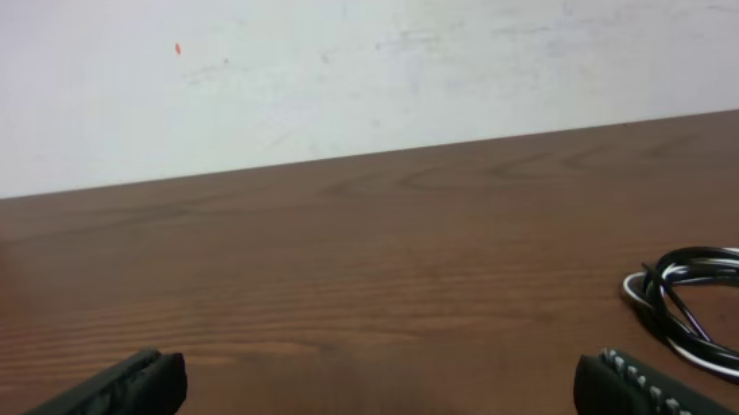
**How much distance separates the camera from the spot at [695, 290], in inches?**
Around 12.7 inches.

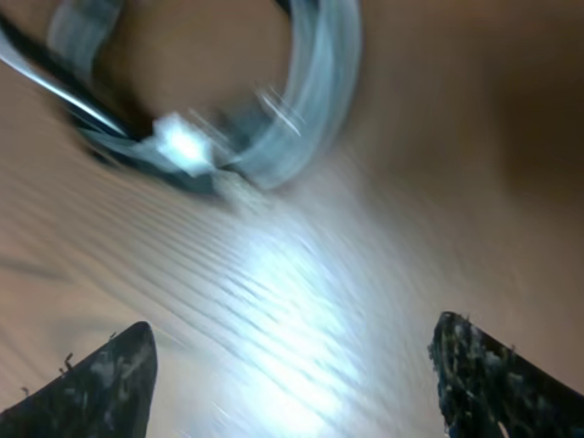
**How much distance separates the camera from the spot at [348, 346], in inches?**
Around 6.7 inches.

